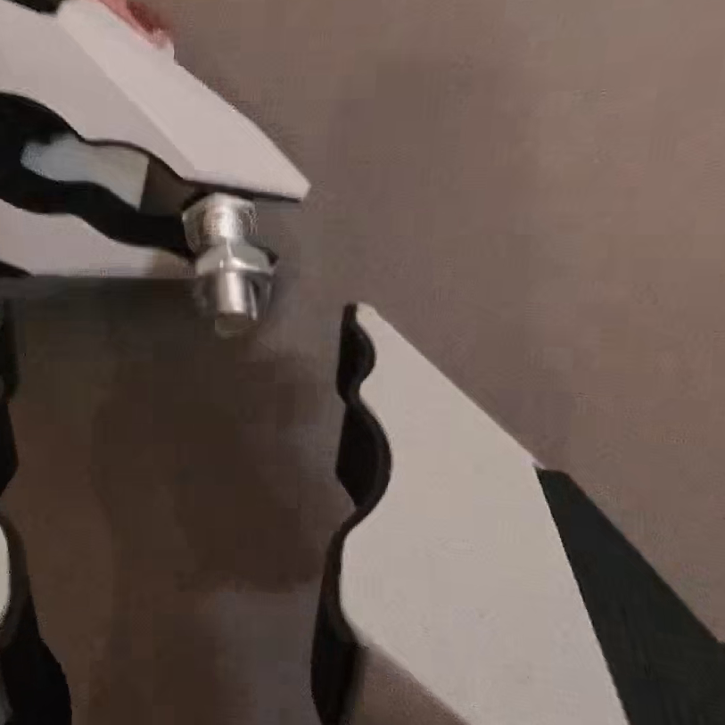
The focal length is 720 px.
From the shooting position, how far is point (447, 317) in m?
0.181

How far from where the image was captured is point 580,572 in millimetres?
85

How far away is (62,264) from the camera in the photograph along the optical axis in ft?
0.554

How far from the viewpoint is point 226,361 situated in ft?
0.606
